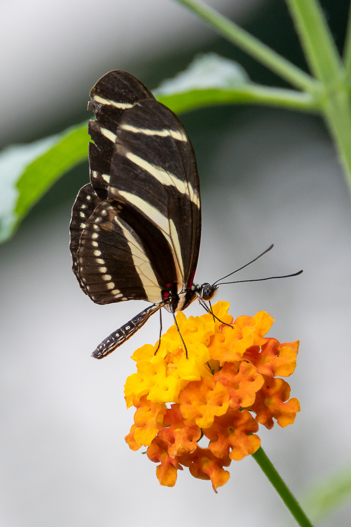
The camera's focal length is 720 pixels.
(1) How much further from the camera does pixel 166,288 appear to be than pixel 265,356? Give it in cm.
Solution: 2.9
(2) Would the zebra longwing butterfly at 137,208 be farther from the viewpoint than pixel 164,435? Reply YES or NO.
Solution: YES
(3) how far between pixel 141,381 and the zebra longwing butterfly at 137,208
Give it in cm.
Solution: 3.8
